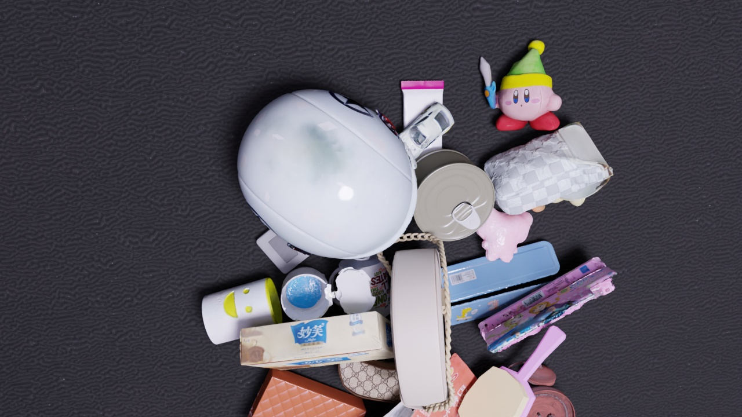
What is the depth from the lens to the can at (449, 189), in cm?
82.4
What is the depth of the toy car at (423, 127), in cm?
82.3
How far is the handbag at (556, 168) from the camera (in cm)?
83.7
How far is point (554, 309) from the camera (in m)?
0.825
